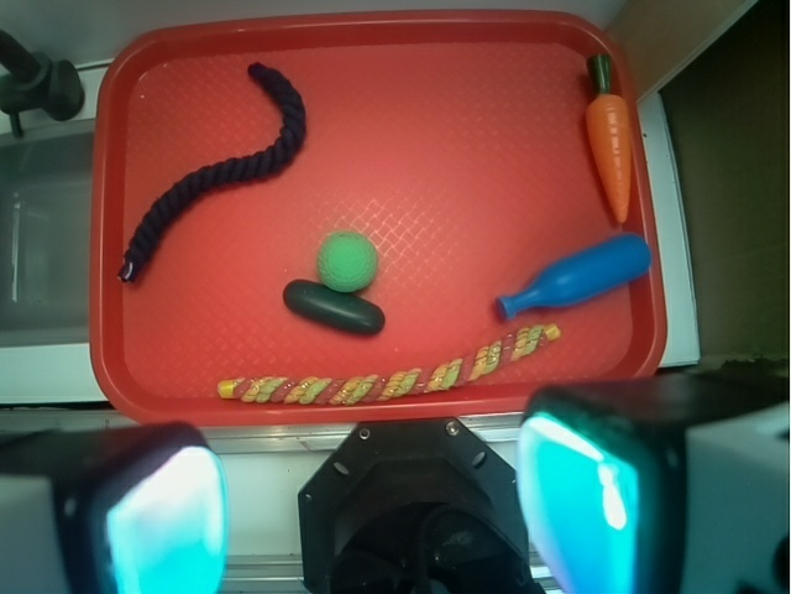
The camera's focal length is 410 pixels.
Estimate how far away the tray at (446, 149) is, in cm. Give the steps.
True span ≈ 40.9 cm
Edges: (92, 232), (651, 201)
Span in pixels = √((651 − 92)² + (232 − 201)²) = 560 px
Distance from the camera = focal length × true span / span in pixels = 410 × 40.9 / 560 = 29.9 cm
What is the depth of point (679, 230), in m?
0.310
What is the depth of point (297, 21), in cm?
29.9
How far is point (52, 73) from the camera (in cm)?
27.5
